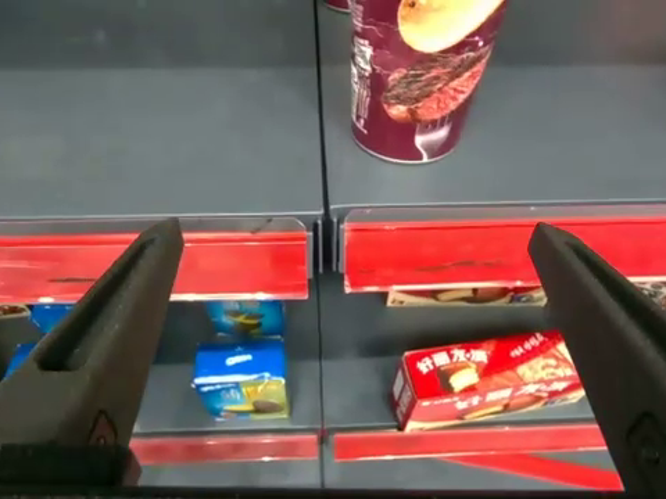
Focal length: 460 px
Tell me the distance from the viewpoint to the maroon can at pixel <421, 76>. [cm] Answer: roughly 21.4 centimeters
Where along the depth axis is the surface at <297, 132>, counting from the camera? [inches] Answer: roughly 10.6 inches
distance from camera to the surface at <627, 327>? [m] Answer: roughly 0.086 meters
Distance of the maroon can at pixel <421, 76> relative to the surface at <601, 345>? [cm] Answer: roughly 16.0 centimeters
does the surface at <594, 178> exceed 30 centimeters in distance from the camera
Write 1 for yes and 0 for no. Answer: 0
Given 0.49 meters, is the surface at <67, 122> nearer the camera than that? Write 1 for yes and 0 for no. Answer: 1
